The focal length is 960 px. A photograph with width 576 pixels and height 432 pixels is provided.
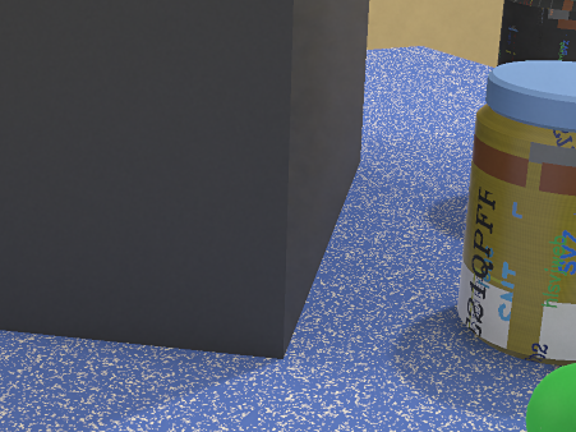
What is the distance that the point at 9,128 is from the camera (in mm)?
408

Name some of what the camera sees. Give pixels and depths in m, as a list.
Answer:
- jar (563, 208): 0.391 m

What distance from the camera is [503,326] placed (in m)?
0.420

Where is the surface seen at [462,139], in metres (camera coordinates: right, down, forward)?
(0.140, -0.061, 0.762)

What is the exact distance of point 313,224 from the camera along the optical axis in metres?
0.480

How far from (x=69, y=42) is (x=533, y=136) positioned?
0.626ft

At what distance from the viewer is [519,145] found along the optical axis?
1.289 ft

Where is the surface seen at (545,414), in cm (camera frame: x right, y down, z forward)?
(8.9, 6.9, 32.8)

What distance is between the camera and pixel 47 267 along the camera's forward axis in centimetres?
42.8

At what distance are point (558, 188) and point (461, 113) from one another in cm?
46.4

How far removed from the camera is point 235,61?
38.1 cm

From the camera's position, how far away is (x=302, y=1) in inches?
15.25

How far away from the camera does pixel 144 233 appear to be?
414 millimetres
